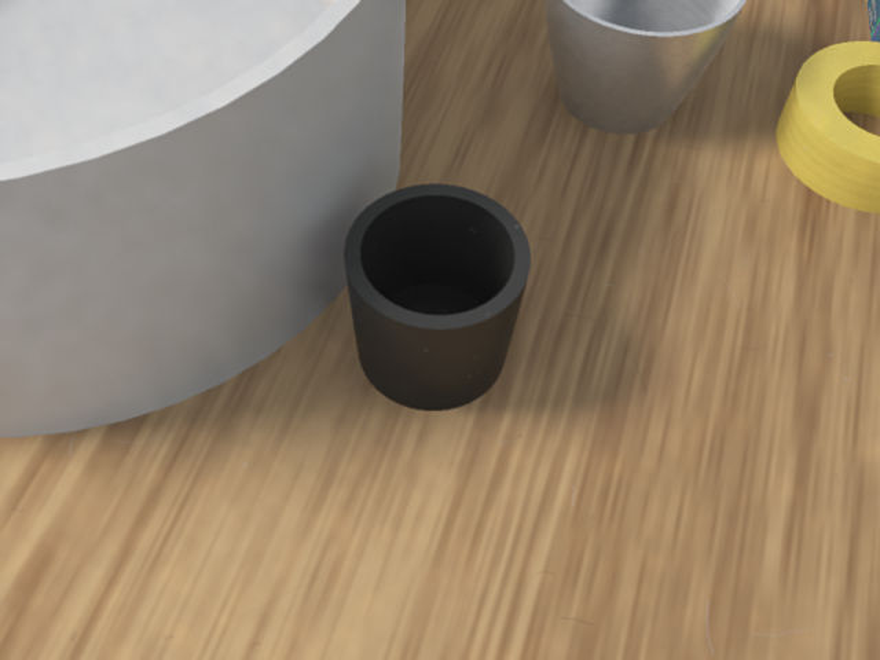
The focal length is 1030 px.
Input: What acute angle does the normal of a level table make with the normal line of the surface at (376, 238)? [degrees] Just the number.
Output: 87
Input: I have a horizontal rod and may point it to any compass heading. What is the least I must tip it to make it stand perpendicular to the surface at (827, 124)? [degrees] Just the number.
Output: 90
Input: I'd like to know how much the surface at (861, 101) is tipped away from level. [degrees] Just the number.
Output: 90
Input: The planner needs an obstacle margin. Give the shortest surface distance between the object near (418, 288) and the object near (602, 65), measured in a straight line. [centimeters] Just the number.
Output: 6.5
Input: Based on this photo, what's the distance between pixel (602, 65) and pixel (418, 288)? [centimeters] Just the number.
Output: 8.2
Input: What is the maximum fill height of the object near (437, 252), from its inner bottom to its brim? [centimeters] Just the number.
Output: 3.3
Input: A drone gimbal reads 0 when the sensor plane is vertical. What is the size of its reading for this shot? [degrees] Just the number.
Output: 55
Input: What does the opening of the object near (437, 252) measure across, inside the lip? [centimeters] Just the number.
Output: 3.6
